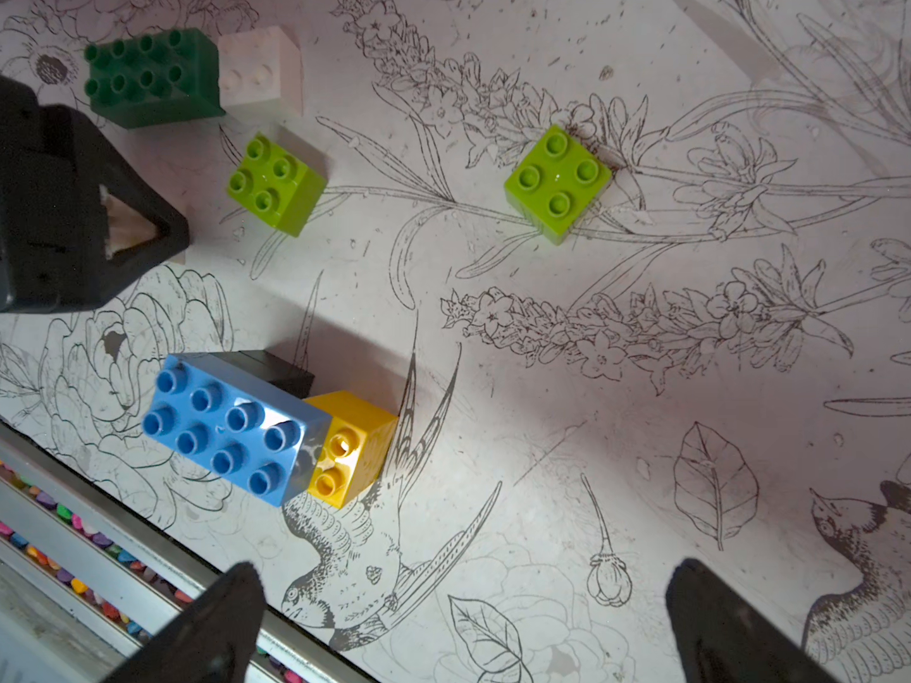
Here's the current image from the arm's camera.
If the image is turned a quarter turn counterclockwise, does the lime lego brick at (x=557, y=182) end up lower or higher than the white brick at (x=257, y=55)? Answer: higher
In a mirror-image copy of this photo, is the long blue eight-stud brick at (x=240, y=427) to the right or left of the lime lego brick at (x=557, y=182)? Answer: right
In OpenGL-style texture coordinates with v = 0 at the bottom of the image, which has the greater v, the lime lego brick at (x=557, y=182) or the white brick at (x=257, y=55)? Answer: the white brick
